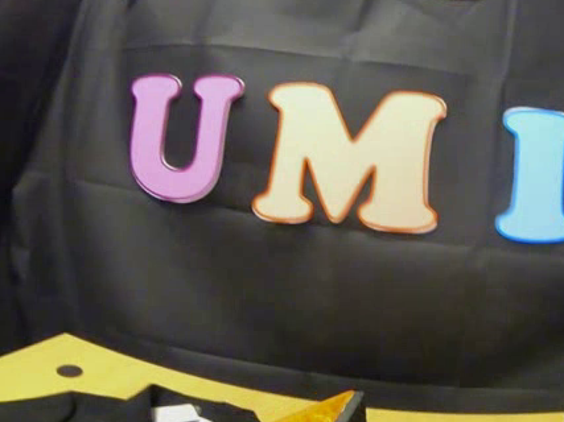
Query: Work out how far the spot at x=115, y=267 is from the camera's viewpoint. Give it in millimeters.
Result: Roughly 1022 millimeters.
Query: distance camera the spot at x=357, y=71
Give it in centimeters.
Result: Roughly 89.6 centimeters.
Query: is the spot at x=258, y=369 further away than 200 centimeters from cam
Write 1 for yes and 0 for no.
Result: 0
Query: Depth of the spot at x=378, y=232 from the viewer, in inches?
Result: Roughly 34.0 inches.
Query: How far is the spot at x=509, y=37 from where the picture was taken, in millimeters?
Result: Roughly 829 millimeters.
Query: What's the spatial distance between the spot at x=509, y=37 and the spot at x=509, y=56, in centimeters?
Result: Roughly 5.8 centimeters.
